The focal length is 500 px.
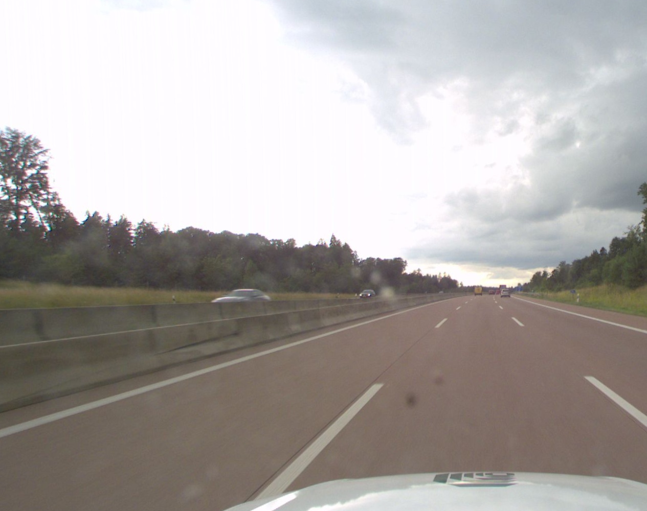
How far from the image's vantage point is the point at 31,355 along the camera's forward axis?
339 inches

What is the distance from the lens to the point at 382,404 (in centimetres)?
653

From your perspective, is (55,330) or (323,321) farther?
(323,321)

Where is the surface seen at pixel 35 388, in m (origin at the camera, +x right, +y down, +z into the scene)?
(-3.84, 1.89, 8.38)

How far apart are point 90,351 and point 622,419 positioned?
27.7 ft

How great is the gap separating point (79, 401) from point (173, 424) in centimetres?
236

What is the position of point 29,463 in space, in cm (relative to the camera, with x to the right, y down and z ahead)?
(-250, 188, 533)

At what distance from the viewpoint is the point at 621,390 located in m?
6.21

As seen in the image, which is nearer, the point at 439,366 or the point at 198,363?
the point at 439,366

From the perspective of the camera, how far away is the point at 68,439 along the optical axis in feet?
19.9

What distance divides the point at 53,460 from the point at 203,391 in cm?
302

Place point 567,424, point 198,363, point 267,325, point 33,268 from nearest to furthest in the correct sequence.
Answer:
point 567,424 < point 198,363 < point 267,325 < point 33,268

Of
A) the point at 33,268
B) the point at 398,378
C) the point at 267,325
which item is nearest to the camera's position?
the point at 398,378

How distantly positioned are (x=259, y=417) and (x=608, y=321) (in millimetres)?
17884

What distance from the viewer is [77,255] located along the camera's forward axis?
76781 millimetres

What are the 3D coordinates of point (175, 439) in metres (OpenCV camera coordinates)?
(-1.42, 1.90, 5.71)

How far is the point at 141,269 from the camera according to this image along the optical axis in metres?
83.4

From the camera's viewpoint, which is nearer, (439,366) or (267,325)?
(439,366)

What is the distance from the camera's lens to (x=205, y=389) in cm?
854

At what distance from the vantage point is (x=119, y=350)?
10230mm

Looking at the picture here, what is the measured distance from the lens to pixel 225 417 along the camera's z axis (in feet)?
21.4

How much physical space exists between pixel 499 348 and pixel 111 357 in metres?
8.09

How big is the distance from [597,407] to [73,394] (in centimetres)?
772
